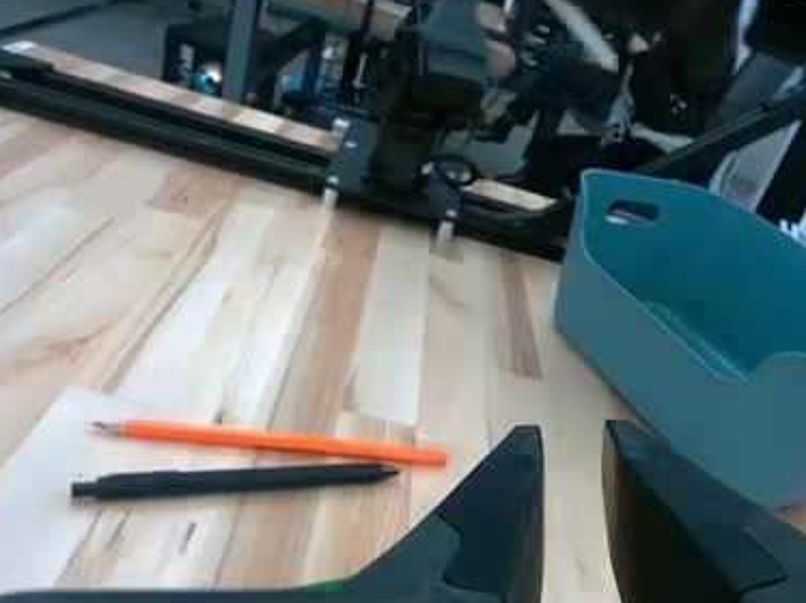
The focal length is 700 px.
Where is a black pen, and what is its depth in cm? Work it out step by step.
Pixel: (242, 479)
Opposite edges: (71, 489), (396, 470)
Span in the image = sqrt((396 - 71)^2 + (489 - 470)^2) = 326 px
True span: about 14.5 cm
Depth = focal length * true span / span in the image = 700 * 14.5 / 326 = 31.1 cm
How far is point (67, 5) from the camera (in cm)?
347.7
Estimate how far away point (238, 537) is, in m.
0.304
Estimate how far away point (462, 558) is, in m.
0.064
